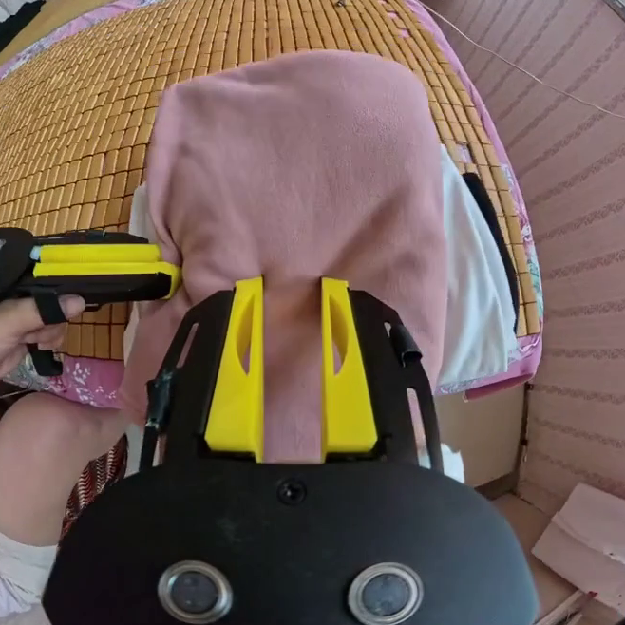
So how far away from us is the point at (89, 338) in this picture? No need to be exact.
30 cm
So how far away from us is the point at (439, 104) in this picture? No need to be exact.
36 cm
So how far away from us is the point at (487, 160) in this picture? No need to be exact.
35 cm
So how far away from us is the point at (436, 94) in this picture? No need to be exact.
36 cm
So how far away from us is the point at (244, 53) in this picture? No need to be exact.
34 cm
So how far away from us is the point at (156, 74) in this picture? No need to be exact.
32 cm
